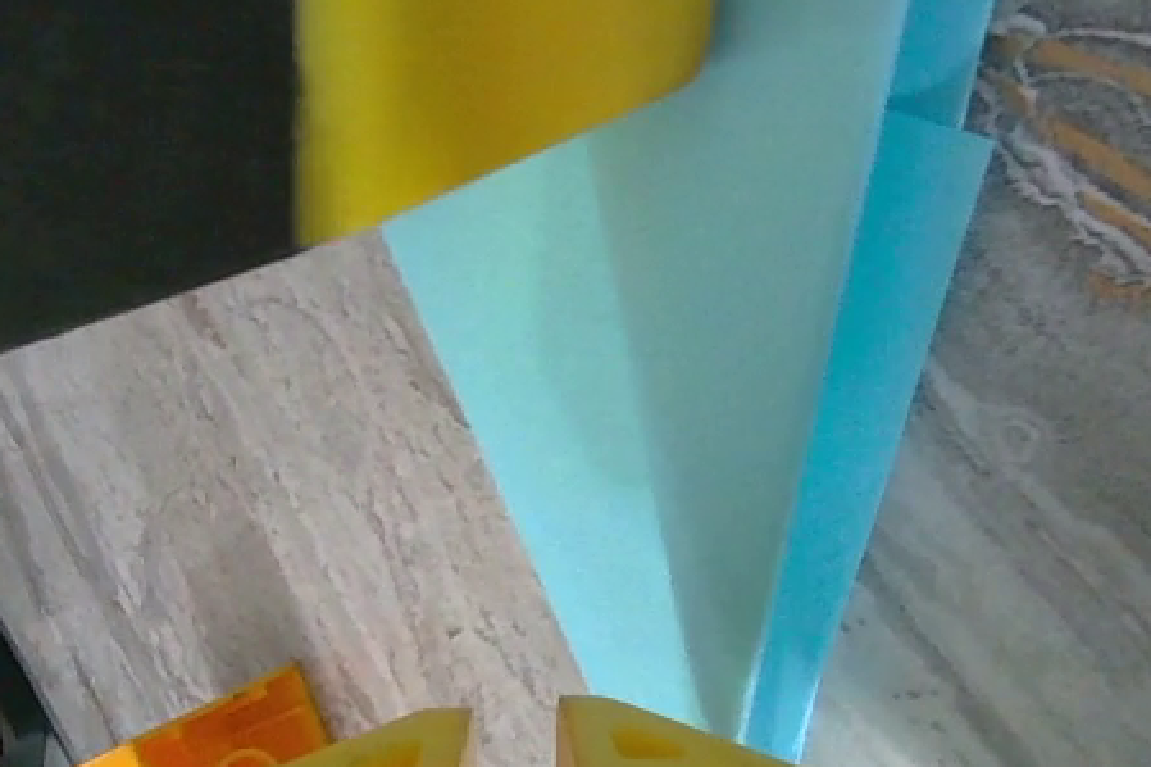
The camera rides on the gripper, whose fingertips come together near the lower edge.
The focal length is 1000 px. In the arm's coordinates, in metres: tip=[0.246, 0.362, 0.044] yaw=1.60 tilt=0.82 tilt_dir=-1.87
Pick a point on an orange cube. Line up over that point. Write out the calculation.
Orange cube: pixel (211, 755)
Where the gripper would land: (684, 652)
Offset right in the picture: about -0.079 m
Offset up in the picture: about -0.040 m
Picture right, in the arm's axes = (cos(yaw), sin(yaw)) = (cos(1.60), sin(1.60)) = (-0.029, 1.000)
Picture up, in the arm's axes = (-sin(yaw), cos(yaw)) = (-1.000, -0.029)
Move = offset right * picture right + offset up * picture up = -0.079 * (-0.029, 1.000) + (-0.040) * (-1.000, -0.029) = (0.042, -0.078) m
New position = tip + move = (0.246, 0.362) + (0.042, -0.078) = (0.288, 0.284) m
Length of the move = sqrt(0.042^2 + (-0.078)^2) = 0.089 m
Lined up before moving (within 0.02 m)? 0.089 >= 0.02, so no
